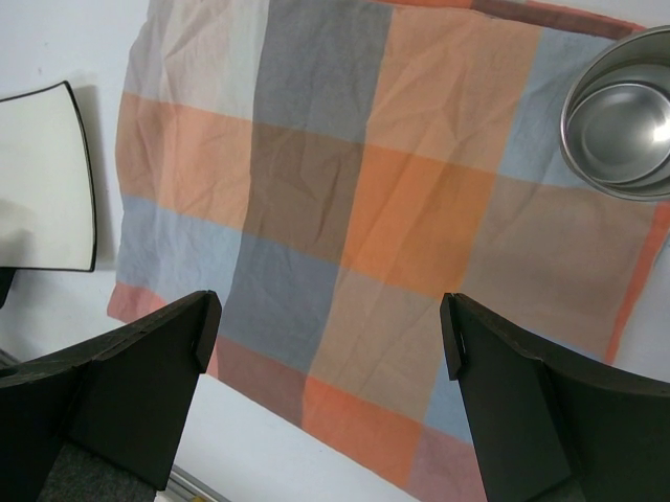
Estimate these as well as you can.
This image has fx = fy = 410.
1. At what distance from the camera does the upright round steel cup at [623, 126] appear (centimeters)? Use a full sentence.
Along the camera's viewing axis, the upright round steel cup at [623, 126] is 26 cm out.
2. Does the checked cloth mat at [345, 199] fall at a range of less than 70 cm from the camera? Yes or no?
yes
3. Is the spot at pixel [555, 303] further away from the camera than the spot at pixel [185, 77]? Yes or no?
no
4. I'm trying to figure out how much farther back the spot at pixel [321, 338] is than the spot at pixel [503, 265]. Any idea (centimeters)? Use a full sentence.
The additional distance from the camera to the spot at pixel [321, 338], beyond the spot at pixel [503, 265], is 7 cm.
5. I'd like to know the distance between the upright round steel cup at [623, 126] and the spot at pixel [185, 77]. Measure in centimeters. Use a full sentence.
Measured in 3D, the distance from the upright round steel cup at [623, 126] to the spot at pixel [185, 77] is 34 cm.
